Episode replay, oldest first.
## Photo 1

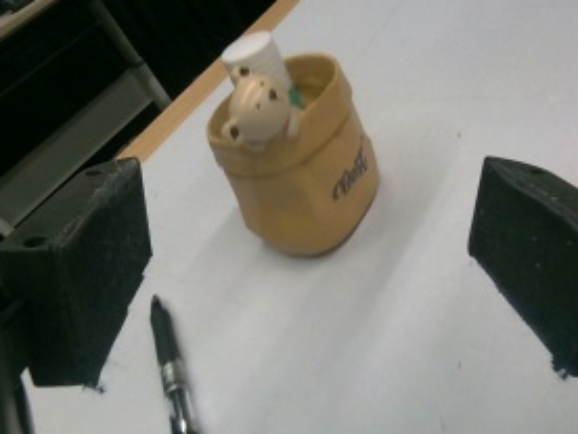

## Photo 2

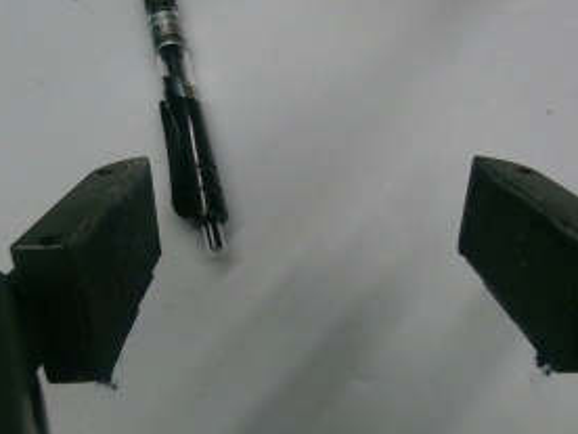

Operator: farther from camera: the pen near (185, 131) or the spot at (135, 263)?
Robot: pen near (185, 131)
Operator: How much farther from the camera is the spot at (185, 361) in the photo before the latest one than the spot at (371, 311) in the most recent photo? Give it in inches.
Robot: 4.1
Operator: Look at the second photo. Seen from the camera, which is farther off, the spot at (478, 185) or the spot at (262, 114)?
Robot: spot at (262, 114)
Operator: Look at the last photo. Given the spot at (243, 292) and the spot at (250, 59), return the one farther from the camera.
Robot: spot at (250, 59)
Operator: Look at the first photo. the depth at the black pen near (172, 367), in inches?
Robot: 8.8
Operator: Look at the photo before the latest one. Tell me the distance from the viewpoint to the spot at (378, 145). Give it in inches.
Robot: 11.6
